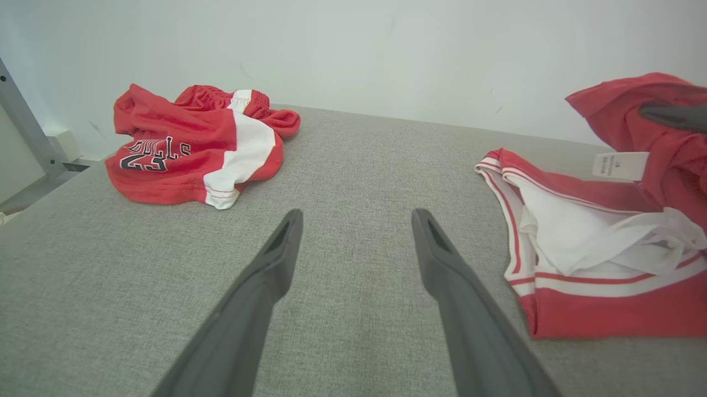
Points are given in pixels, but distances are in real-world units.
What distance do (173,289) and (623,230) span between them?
0.325 meters

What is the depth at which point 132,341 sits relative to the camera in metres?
0.158

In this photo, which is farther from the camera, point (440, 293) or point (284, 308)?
point (284, 308)

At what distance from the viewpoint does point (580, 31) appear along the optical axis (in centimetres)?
49.5

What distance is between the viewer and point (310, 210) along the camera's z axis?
24.0cm

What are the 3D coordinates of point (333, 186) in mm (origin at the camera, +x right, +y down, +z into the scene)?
(-20, -24, 268)

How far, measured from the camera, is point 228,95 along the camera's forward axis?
12.66 inches

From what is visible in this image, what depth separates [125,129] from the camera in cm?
27.5

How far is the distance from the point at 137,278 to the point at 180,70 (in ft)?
2.018

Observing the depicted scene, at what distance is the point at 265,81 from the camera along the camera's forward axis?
1.989 ft

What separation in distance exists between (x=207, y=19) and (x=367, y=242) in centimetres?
62.3

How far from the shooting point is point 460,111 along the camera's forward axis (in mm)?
605

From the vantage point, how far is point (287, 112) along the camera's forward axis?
336 mm

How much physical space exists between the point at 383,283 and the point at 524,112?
0.608 meters

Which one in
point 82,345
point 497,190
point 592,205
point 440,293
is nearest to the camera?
point 440,293

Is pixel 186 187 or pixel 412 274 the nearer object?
pixel 412 274

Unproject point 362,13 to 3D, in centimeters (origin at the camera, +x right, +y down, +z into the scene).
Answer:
(1.9, -38.9, 51.7)

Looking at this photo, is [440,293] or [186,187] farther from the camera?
[186,187]

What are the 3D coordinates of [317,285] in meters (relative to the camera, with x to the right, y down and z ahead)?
(-0.025, 0.054, 0.191)

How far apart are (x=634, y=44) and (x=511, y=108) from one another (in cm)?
25.1

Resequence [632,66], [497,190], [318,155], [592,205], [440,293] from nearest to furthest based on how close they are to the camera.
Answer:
[440,293], [592,205], [497,190], [318,155], [632,66]

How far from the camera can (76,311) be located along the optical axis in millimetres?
167

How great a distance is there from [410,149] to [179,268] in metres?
0.276
